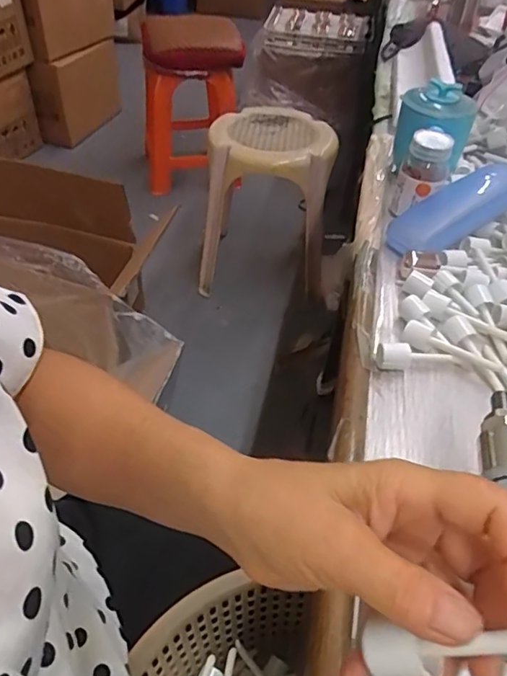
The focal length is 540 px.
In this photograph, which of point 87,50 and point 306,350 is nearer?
point 306,350

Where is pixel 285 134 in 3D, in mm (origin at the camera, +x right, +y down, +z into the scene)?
(86, -538, 1435)

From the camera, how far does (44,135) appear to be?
219.2cm

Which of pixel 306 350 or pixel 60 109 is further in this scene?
pixel 60 109

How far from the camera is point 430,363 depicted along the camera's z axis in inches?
16.46

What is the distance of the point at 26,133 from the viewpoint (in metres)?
2.11

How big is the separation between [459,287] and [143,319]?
0.51 meters

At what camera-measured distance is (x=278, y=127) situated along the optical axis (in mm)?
1455

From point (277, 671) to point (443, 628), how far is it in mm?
378

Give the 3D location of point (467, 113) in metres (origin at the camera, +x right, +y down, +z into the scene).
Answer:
(0.228, -0.239, 0.576)

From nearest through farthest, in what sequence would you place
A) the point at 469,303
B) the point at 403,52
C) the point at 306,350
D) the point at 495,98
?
the point at 469,303 → the point at 495,98 → the point at 403,52 → the point at 306,350

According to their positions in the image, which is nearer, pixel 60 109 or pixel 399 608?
pixel 399 608

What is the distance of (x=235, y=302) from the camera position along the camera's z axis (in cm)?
158.6

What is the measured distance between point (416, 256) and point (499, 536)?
13.91 inches

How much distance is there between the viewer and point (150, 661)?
0.42 m

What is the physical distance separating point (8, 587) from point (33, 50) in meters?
2.29

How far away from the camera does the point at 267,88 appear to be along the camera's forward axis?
8.446ft

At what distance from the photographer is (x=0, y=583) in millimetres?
198

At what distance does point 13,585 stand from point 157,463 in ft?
0.24

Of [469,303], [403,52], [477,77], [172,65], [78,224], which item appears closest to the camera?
[469,303]

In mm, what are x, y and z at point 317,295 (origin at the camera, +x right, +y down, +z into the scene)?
(185, -122, 1566)

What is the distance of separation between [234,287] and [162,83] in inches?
29.71

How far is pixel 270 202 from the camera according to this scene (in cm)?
193.0
